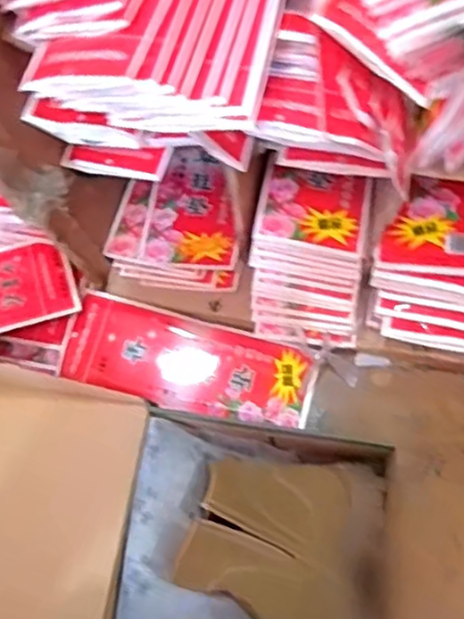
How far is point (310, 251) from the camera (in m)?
0.729
